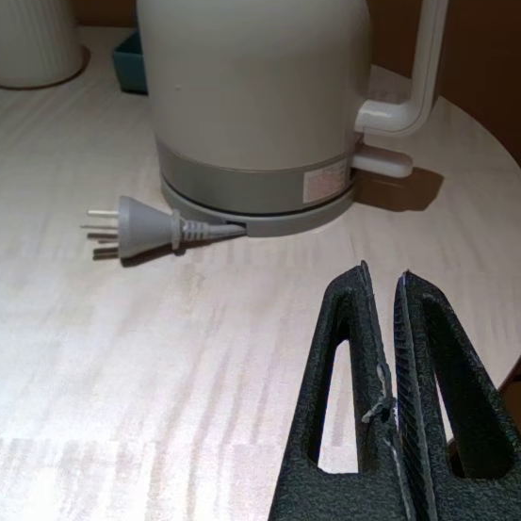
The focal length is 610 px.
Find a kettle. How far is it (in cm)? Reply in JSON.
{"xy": [253, 35], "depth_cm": 30.5}
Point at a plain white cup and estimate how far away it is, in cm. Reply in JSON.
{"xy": [7, 7], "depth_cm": 48.1}
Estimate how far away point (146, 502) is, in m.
0.257
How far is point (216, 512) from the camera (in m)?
0.256
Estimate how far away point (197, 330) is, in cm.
33.0
